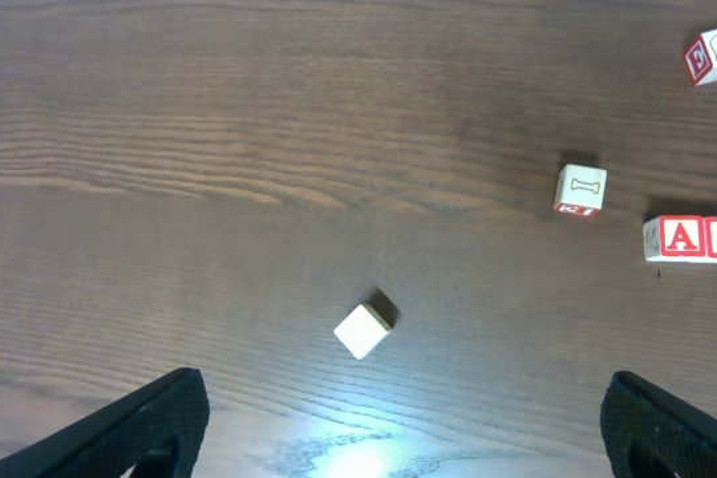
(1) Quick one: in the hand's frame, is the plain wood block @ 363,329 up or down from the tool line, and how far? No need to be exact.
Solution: Down: 5 in
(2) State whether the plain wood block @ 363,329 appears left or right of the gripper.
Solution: Left
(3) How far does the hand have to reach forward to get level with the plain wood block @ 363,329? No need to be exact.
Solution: 8 in
